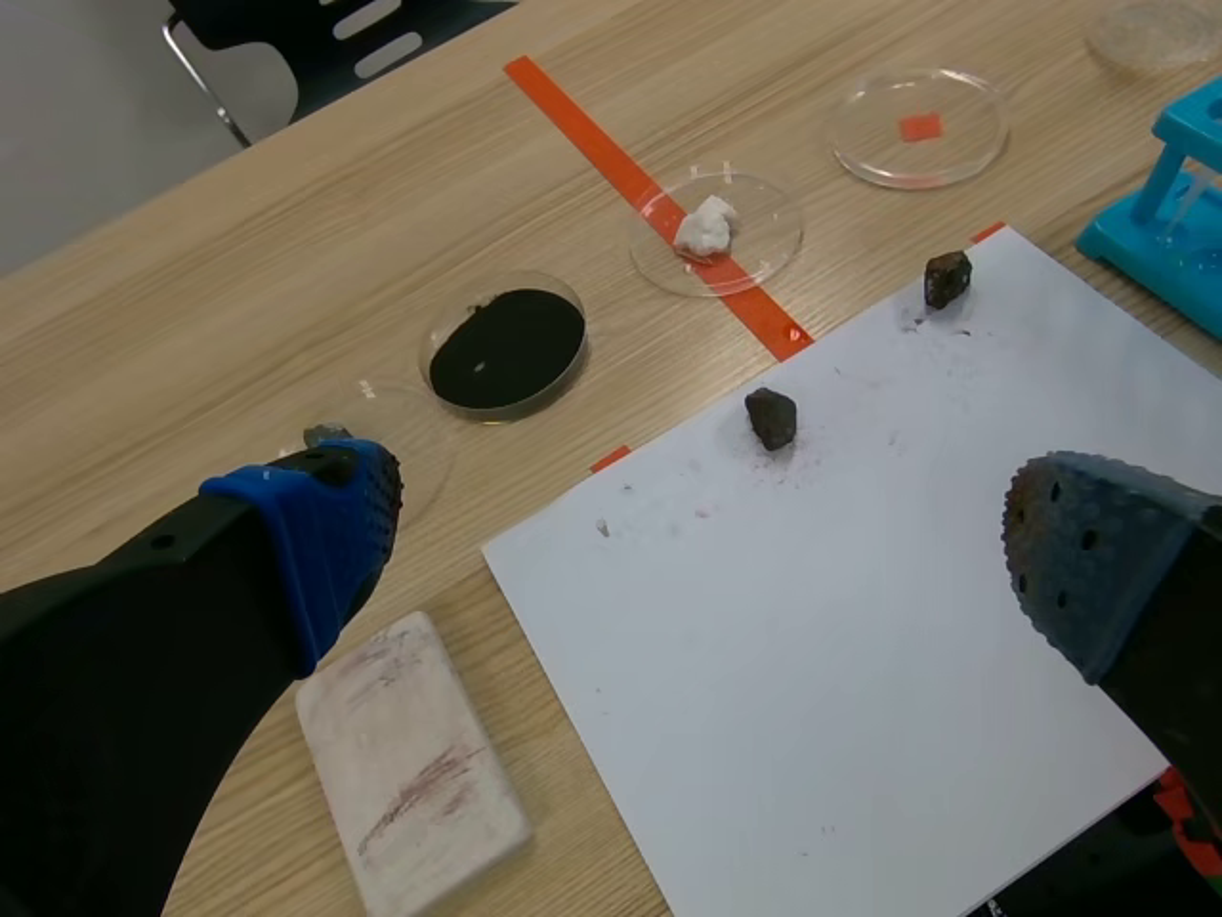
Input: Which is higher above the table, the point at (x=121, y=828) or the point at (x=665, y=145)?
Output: point at (x=121, y=828)
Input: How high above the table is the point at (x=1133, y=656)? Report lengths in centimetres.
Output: 19.6
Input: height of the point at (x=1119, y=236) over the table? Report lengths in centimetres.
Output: 1.6
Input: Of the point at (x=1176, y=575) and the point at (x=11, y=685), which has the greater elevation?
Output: point at (x=11, y=685)
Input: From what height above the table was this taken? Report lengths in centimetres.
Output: 29.0
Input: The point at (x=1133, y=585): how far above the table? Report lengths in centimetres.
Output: 20.2
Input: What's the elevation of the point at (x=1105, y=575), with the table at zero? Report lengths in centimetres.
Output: 19.8
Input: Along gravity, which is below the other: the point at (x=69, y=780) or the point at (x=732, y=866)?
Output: point at (x=732, y=866)
